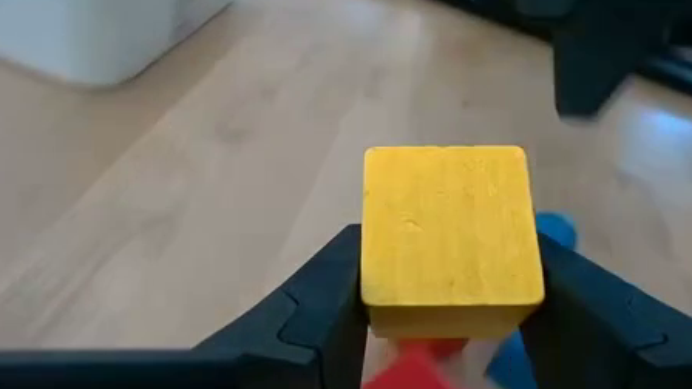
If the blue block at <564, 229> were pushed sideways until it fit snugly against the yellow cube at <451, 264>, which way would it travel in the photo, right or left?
Left
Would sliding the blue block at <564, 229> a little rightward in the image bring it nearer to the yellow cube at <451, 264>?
No
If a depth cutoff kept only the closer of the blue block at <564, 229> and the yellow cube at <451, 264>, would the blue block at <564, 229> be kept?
No
